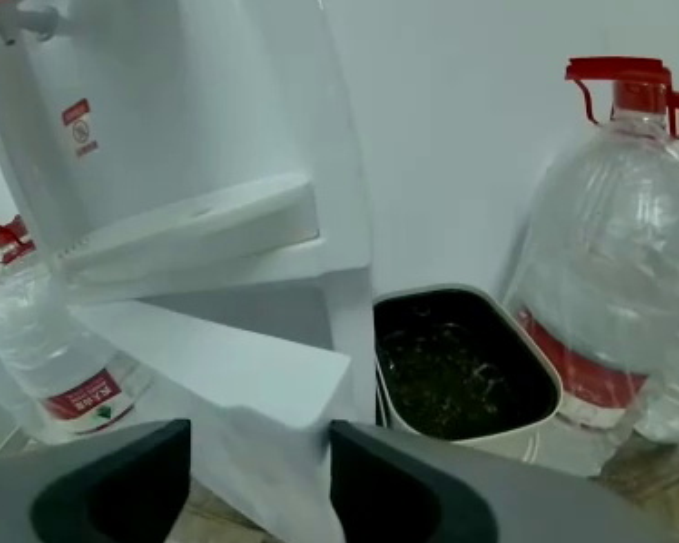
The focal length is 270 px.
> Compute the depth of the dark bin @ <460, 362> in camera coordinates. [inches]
Roughly 16 inches.
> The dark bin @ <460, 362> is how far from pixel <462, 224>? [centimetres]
Roughly 20 centimetres.
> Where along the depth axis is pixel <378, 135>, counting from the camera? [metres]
Roughly 0.35 metres.
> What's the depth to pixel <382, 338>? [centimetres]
Roughly 44 centimetres.
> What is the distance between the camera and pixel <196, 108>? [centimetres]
Roughly 14 centimetres.
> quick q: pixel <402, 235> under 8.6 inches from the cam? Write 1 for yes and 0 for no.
0
